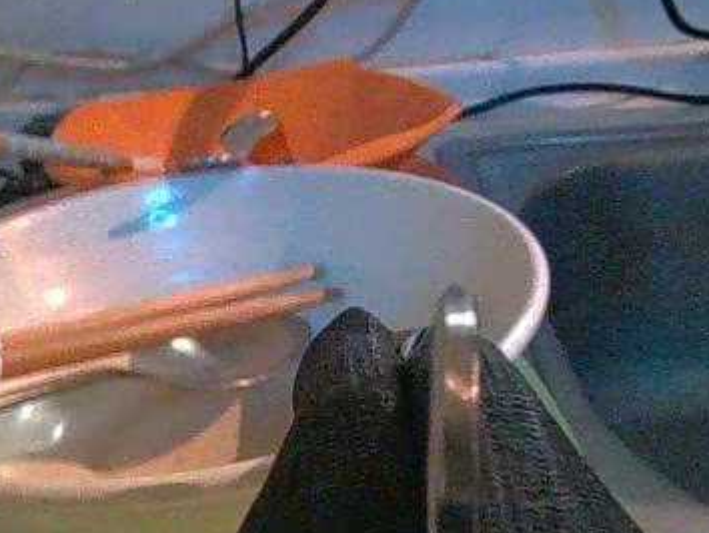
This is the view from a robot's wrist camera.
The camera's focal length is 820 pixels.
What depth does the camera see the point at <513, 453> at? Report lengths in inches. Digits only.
2.7
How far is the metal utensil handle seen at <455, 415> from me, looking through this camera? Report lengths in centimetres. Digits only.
6.6
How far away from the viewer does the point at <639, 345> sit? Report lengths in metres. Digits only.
0.501
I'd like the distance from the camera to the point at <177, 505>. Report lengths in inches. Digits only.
4.7
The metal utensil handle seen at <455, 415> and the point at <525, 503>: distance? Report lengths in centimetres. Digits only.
0.9
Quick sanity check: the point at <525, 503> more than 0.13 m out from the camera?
no
